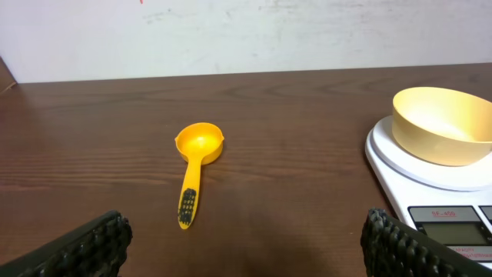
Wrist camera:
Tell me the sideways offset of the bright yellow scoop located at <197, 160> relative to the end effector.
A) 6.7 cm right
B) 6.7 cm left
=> B
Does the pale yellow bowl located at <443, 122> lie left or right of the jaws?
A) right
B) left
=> A
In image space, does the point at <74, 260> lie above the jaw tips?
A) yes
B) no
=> B
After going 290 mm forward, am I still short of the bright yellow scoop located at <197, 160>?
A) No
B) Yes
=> A
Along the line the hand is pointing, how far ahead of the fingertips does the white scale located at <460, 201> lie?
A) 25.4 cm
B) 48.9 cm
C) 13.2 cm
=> C
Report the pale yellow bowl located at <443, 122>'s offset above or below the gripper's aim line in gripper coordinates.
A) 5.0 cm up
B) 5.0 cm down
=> B
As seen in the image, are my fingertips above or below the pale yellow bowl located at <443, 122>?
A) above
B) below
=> B
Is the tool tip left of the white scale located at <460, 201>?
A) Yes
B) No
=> A
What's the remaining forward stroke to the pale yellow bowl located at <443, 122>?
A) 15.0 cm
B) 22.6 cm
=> B
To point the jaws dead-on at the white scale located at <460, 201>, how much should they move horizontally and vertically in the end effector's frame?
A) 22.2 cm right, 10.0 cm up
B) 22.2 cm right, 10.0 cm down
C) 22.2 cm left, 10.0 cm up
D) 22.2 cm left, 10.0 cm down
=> B
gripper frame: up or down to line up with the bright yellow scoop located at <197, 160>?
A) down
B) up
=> A
